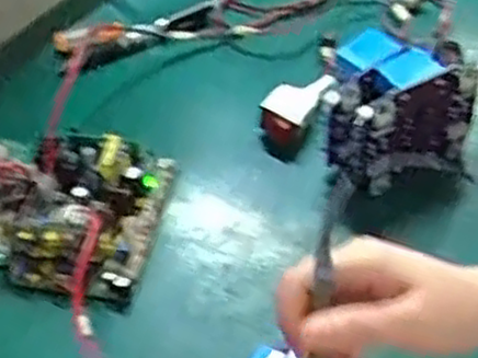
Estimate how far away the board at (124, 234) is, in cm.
55.1
